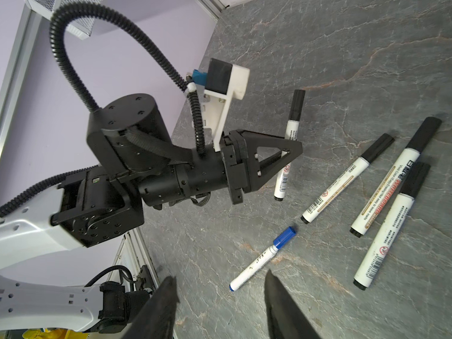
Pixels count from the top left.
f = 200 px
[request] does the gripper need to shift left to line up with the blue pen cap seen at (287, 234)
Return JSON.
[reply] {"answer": false}
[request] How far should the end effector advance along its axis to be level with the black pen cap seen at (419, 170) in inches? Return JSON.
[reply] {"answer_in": 4.6}
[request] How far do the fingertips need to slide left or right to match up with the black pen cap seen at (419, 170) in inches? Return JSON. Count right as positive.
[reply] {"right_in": 7.9}
